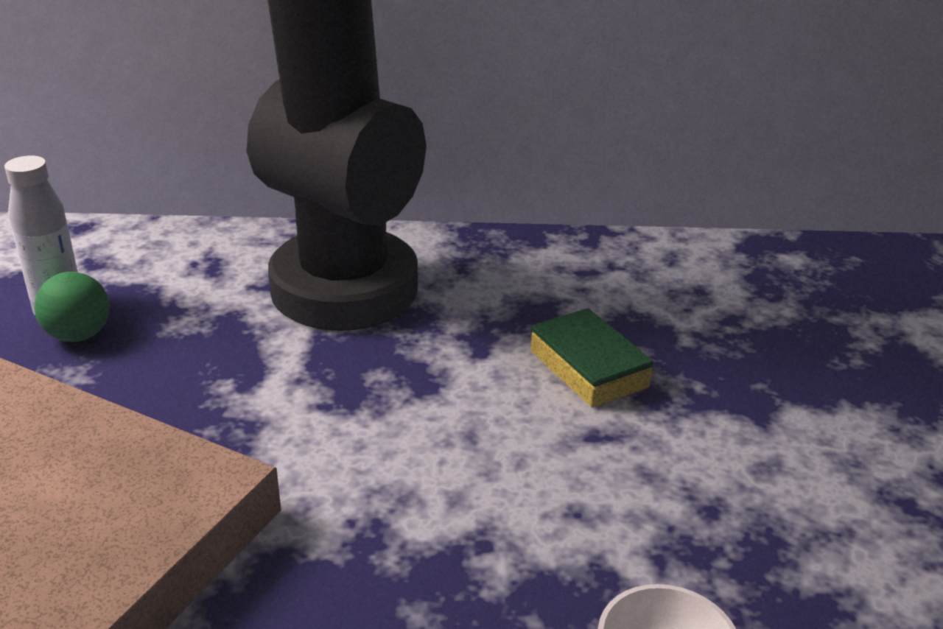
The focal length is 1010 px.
Q: What's the camera's distance to the sponge @ 591,356? (Unit: millimetres) Tell me briefly.
A: In this image, the depth of the sponge @ 591,356 is roughly 778mm.
Q: How far is the ball @ 71,306 from me, looking through this camera? (Unit: millimetres) Tell me briefly.
A: Measured from the camera, the ball @ 71,306 is 790mm away.
Q: State how much farther from the camera point 153,152 is than the bottle @ 37,224. (Unit: millimetres) Tell me briefly.
A: In this image, point 153,152 is behind the bottle @ 37,224 by roughly 174mm.
Q: Which of the two, point 134,408 or point 54,176, is further from the camera? Tell me briefly.
A: Comparing how far point 134,408 and point 54,176 are from the camera, the farther is point 54,176.
Q: Depth of point 49,560 from the viewer? (Unit: millimetres) Tell me briefly.
A: Measured from the camera, point 49,560 is 575mm away.
Q: How far off is point 344,315 from whoever took this picture? (Unit: millimetres) Tell me briefly.
A: The camera sees point 344,315 at a depth of 835mm.
